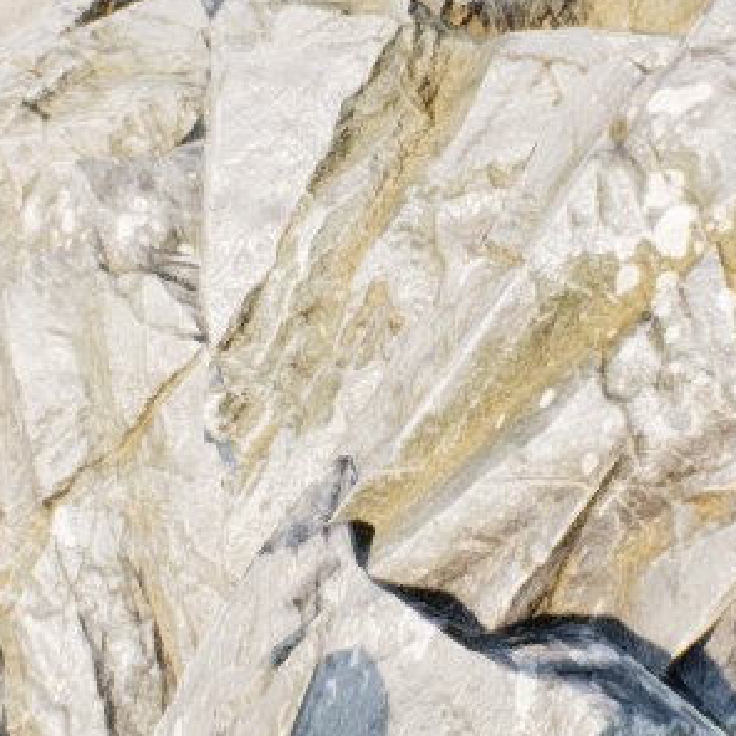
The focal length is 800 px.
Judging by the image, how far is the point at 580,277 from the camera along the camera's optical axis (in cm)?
839

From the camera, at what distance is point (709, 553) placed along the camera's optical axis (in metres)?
6.99

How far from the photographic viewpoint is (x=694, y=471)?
7348 mm

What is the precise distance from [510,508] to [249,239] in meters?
8.97

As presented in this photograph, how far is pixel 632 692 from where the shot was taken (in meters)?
6.04

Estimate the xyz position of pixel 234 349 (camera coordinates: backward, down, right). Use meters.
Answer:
(-15.17, -0.43, -2.48)

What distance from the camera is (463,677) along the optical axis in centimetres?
703

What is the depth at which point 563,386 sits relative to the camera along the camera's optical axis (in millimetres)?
8116

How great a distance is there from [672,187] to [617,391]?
8.04ft

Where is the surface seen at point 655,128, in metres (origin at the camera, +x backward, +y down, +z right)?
(-8.65, -2.72, 3.24)

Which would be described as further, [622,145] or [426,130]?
[426,130]

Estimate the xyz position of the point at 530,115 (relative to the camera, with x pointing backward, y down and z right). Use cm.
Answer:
(-1354, -447, 288)

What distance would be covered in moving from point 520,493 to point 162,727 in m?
7.28

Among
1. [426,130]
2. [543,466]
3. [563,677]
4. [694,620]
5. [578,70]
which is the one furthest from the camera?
[426,130]

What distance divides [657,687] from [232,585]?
371 inches

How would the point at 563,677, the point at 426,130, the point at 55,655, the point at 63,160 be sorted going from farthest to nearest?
the point at 63,160 > the point at 55,655 > the point at 426,130 > the point at 563,677

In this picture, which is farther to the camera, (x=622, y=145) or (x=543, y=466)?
(x=622, y=145)

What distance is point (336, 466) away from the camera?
1260 centimetres

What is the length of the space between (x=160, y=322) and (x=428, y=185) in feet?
20.1

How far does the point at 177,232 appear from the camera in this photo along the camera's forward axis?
1729 cm

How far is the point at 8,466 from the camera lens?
65.9 feet

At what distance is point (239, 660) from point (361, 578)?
295 cm

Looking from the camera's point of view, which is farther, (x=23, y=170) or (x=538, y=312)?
(x=23, y=170)
